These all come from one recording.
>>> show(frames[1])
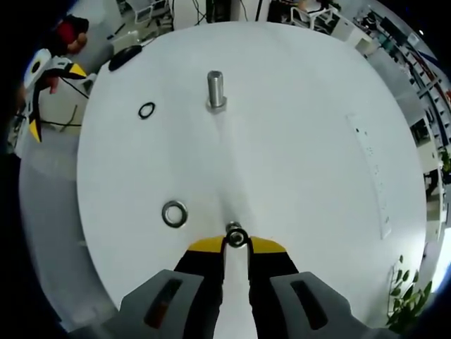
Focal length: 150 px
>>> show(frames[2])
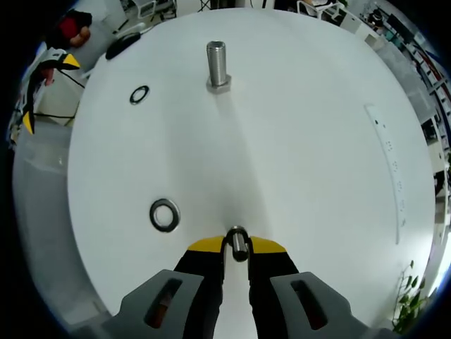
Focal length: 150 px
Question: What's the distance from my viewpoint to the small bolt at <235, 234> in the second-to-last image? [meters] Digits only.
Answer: 0.117

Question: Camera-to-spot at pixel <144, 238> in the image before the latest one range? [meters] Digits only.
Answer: 0.168

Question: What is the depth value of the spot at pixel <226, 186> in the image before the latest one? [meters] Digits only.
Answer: 0.188

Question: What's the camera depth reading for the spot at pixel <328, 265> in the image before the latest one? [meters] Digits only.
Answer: 0.168

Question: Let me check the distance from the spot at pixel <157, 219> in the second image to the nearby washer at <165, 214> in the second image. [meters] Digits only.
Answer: 0.012

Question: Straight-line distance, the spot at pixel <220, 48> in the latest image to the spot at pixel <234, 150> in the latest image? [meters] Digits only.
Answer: 0.106

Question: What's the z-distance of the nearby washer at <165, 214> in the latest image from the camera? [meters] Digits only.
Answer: 0.141

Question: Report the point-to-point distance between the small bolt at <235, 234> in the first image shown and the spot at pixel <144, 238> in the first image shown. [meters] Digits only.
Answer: 0.138

